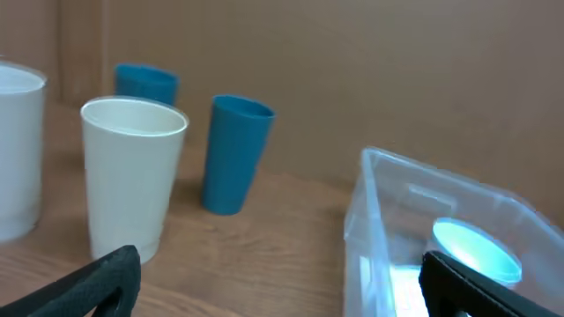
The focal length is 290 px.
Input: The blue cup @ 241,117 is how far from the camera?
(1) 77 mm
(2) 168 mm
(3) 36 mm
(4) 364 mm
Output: (4) 364 mm
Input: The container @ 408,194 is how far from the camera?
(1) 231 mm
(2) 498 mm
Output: (2) 498 mm
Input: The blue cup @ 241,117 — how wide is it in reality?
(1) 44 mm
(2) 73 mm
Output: (2) 73 mm
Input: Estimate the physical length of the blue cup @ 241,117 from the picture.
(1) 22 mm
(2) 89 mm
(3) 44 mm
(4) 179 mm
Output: (4) 179 mm
